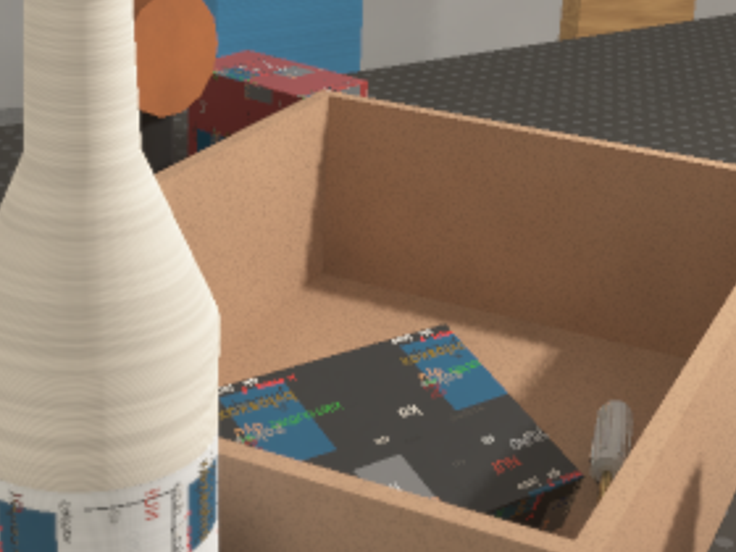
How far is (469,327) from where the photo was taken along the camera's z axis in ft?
2.815

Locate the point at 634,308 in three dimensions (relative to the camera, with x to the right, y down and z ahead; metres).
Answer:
(0.154, 0.019, 0.835)

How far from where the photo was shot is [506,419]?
663 mm

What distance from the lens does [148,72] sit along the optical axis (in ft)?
2.752

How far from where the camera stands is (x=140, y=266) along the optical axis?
400mm

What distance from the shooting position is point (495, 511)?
2.026 feet

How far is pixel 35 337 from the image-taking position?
1.291 ft

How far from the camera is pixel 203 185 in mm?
763

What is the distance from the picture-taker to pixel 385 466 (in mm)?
622

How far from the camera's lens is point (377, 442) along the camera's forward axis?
0.632 meters
